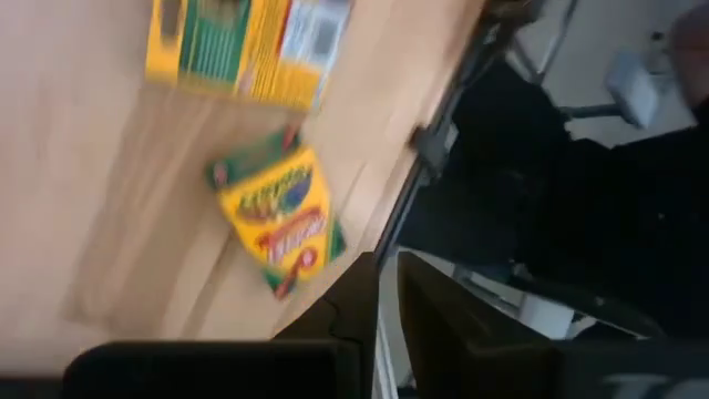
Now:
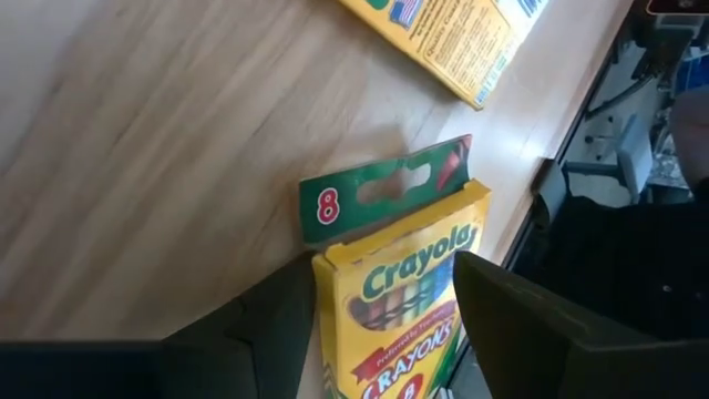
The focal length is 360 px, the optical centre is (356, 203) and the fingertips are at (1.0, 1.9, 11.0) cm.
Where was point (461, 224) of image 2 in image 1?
[295, 165]
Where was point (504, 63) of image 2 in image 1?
[321, 89]
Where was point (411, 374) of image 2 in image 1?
[303, 246]
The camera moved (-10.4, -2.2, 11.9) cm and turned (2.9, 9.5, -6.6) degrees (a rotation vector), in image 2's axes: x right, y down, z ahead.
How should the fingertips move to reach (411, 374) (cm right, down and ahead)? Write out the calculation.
Match in image 1: (303, 246)
Lens distortion: small
Without the rotation = (303, 246) rotated by (-2.9, -9.5, 6.6) degrees = (233, 256)
Disparity in x = 233 - 411 = -178 px
Pixels from centre = 233 - 356 = -123 px
Depth = (focal length × move right - pixels from centre × move ahead) / disparity = (360 × (-10.4) - (-123) × 11.9) / (-178) = (-3744 - (-1463.7)) / (-178) = -2280.3 / (-178) = 12.8 cm
Right of the camera = (x - centre x) × depth / focal length = (411 - 356) × 12.8 / 360 = 2.0 cm
Down from the camera = (y - centre y) × depth / focal length = (374 - 203) × 12.8 / 360 = 6.1 cm
From the fingertips = (right, down, depth) - fingertips = (2.0, 6.1, 12.8) - (1.0, 1.9, 11.0) = (1.0, 4.2, 1.8) cm
Between the fingers? no
